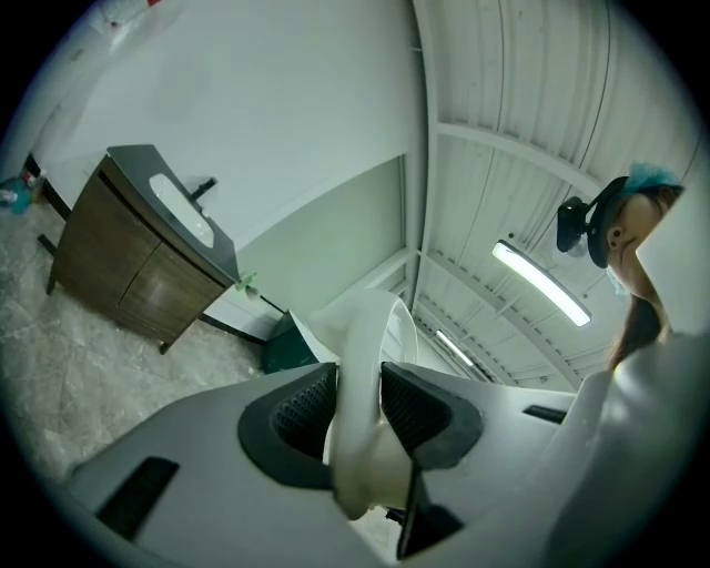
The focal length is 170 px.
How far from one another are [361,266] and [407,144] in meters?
1.59

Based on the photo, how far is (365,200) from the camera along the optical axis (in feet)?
5.35

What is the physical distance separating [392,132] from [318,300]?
2082 mm

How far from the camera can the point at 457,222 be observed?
184.8cm

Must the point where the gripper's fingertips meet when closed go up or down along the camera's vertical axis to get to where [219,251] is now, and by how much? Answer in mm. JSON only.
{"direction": "up", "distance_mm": 210}

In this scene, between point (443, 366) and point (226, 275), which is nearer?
point (226, 275)

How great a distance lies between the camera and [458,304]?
2961mm

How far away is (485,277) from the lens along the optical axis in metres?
2.00

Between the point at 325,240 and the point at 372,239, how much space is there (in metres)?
0.69

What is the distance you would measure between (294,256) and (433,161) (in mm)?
1670

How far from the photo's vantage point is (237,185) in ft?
2.57

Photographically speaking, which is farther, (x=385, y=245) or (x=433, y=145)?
(x=385, y=245)

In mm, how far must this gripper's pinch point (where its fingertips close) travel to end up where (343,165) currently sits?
1355

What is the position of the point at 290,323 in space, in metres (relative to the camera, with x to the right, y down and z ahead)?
(-0.639, 0.395, 1.524)

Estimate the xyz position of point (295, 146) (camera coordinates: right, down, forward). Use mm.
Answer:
(-374, -836, 831)

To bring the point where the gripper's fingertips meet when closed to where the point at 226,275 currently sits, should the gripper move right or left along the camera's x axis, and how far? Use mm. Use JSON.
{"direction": "left", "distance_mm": 599}

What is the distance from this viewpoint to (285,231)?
4.402ft

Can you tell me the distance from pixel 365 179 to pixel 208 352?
2.04 m

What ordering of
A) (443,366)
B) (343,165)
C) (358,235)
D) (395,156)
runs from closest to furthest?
1. (343,165)
2. (395,156)
3. (358,235)
4. (443,366)

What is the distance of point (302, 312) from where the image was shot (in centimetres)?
224.8

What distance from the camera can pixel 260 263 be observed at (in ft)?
4.54

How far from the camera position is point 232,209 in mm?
849

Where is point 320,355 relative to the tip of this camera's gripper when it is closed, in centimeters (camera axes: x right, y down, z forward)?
(-34.4, 62.3, 134.2)

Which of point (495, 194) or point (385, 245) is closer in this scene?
point (495, 194)

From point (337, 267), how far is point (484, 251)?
1.85 m

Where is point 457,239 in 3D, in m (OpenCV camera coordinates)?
(1.361, -0.586, 2.020)

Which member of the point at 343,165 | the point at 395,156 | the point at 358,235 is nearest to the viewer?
the point at 343,165
